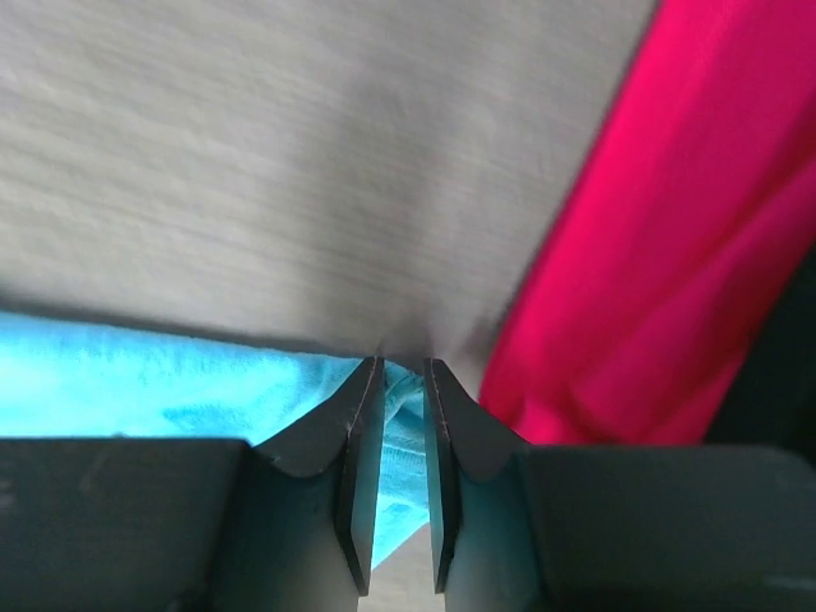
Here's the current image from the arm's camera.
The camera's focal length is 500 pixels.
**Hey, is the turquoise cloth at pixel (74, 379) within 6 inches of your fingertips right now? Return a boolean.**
true

